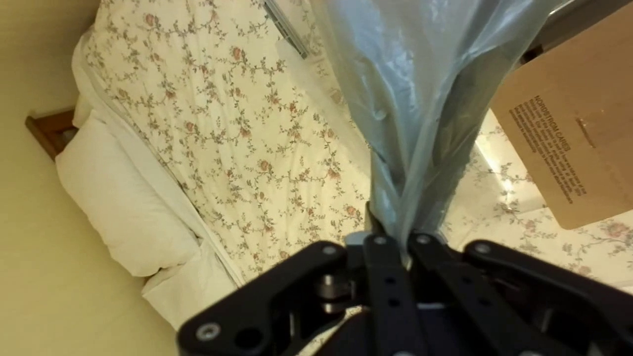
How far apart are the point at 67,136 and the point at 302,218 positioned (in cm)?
124.5

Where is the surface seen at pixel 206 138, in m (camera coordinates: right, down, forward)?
(-0.378, -0.143, 1.221)

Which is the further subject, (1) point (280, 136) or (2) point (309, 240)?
(2) point (309, 240)

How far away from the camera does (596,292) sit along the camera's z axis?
0.321 feet

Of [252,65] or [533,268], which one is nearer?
[533,268]

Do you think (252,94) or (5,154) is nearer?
(252,94)

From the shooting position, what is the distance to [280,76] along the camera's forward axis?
968mm

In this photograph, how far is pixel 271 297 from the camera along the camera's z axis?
0.096 meters

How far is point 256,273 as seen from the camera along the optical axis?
1.422 metres

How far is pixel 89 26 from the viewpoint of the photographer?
56.02 inches

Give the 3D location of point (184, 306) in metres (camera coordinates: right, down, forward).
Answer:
(-0.547, 0.514, 1.477)

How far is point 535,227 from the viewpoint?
0.776 meters

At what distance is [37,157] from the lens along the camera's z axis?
60.05 inches

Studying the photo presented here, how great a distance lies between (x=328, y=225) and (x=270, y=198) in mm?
216

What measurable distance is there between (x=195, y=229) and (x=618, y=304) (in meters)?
1.455

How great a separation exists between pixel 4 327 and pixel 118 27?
1114 mm

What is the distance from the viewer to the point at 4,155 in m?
1.448
